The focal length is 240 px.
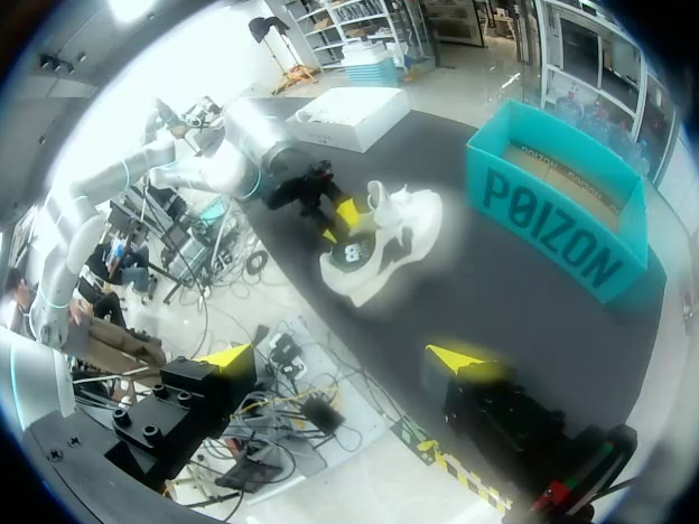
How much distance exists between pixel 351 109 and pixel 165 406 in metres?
0.819

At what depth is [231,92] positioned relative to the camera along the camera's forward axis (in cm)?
319.4

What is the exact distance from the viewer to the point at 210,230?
6.444 feet

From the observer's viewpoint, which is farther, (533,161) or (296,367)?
(296,367)

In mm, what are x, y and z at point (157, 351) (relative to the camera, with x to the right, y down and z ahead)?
(-1768, 826, 1530)

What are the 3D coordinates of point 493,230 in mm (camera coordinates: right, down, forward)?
(298, -66, 421)

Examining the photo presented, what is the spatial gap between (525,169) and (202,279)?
7.474 ft

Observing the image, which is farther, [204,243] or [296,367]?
[204,243]

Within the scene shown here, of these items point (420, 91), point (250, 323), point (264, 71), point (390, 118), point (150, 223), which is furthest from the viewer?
point (264, 71)

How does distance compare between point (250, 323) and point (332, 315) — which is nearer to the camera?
point (332, 315)

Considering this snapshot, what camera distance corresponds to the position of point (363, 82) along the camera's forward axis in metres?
2.249

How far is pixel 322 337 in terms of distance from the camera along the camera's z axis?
117.7 centimetres

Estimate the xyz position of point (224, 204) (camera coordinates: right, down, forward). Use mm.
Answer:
(-1288, -601, 2154)

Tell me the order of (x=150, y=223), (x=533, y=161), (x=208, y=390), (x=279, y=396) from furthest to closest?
(x=150, y=223), (x=279, y=396), (x=533, y=161), (x=208, y=390)

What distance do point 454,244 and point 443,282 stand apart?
3.36 inches

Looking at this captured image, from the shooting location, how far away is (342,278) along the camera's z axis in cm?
38.7

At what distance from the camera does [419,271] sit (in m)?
0.440

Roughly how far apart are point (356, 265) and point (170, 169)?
1.639 ft

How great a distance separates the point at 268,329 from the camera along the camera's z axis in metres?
1.369

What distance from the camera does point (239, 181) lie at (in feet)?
1.387

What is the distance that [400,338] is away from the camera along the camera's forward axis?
1.291 ft

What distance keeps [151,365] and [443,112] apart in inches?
141.40

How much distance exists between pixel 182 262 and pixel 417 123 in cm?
204.4
